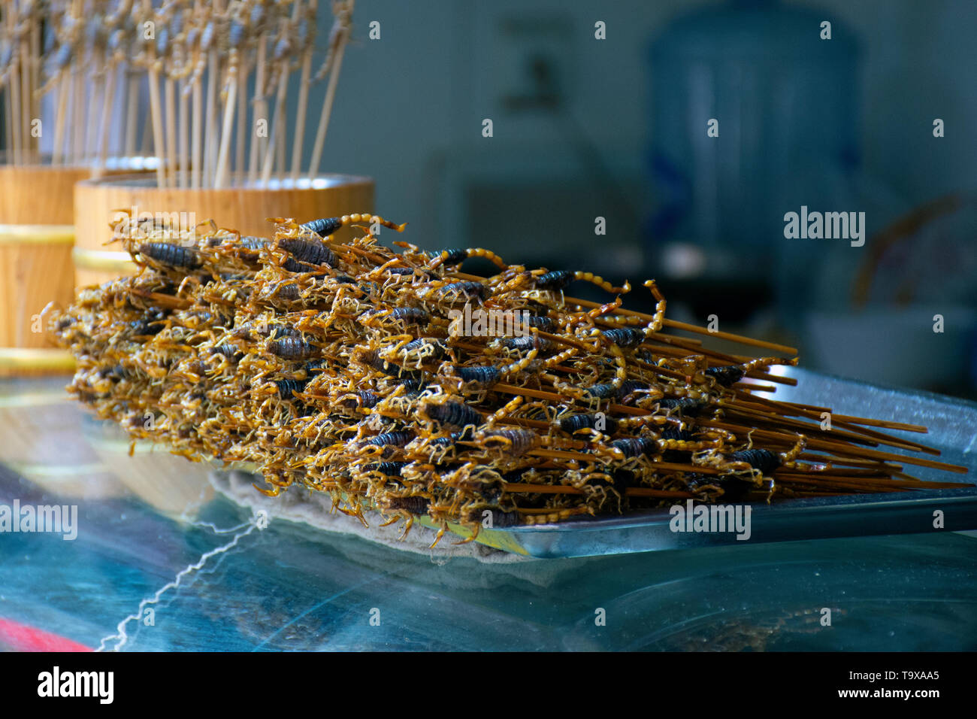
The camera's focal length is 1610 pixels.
**Report the longest visible dimension of the wooden barrel at x=202, y=207. (in cm)**
17.0

**Please work out how wide the skewer stick at x=693, y=328 is. (in cm)**
0.3

**Depth-wise, which is further back, the skewer stick at x=693, y=328 or the wooden barrel at x=202, y=207?**
wooden barrel

**Not the pixel distance, the real one: how far is the skewer stick at x=693, y=328 from the bundle of skewers at x=449, y=384? (in cm)**
14.4

